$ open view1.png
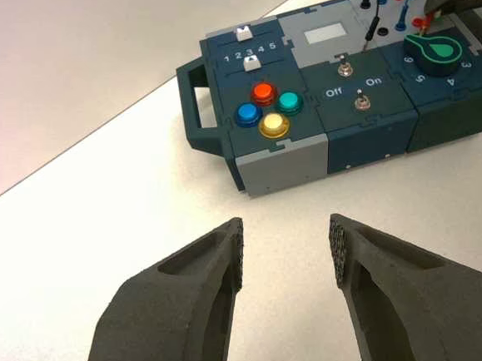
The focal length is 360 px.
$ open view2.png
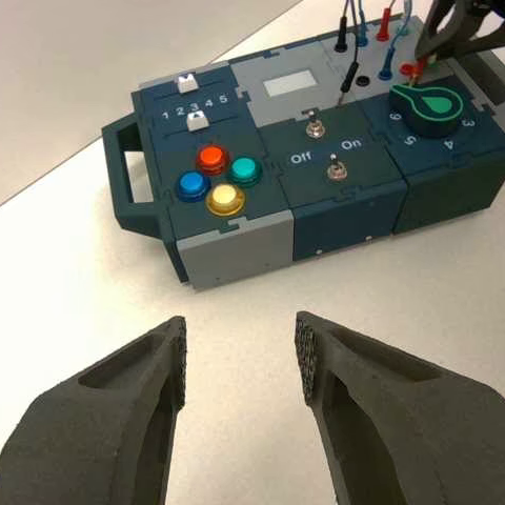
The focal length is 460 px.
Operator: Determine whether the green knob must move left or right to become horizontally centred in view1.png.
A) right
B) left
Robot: B) left
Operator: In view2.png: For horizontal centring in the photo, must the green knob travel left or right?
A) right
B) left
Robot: B) left
